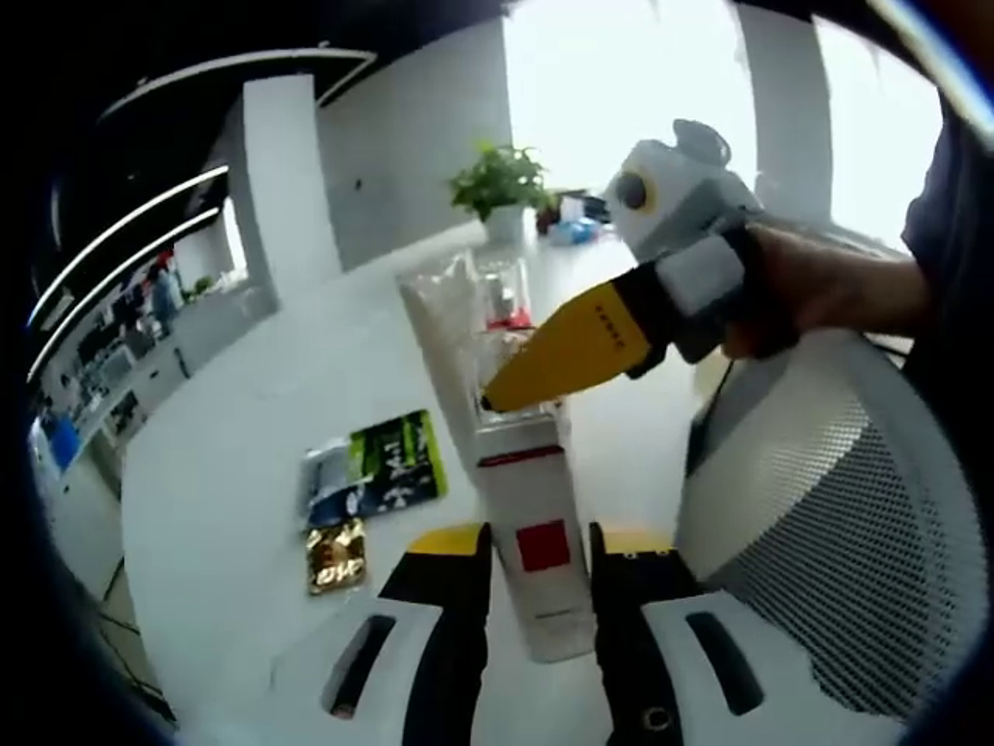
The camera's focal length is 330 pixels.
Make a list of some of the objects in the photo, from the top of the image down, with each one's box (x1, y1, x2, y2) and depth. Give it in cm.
green potted plant: [449, 143, 550, 244], 89.6 cm
blue plastic item: [550, 218, 600, 246], 89.2 cm
clear plastic bag: [398, 250, 481, 479], 15.1 cm
clear plastic bag: [475, 253, 533, 329], 19.8 cm
green black snack packet: [308, 410, 447, 527], 28.5 cm
gold foil packet: [306, 519, 367, 595], 20.8 cm

